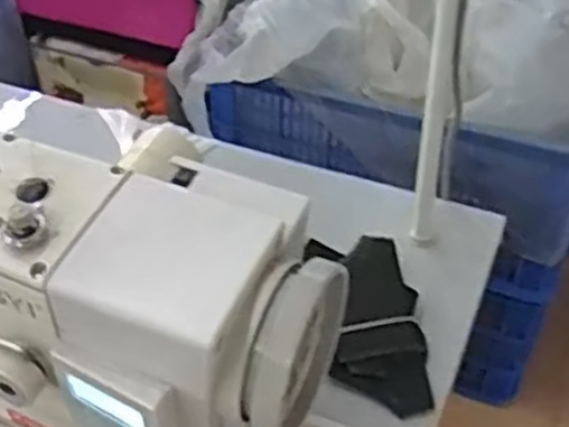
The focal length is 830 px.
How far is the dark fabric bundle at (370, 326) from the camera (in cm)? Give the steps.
Edge pixels: (362, 236), (401, 419)
Actual span ≈ 15.4 cm
Span in the image = √((401 - 362)² + (419 - 236)²) = 187 px
Depth = focal length · actual span / span in the image = 830 · 15.4 / 187 = 68.4 cm
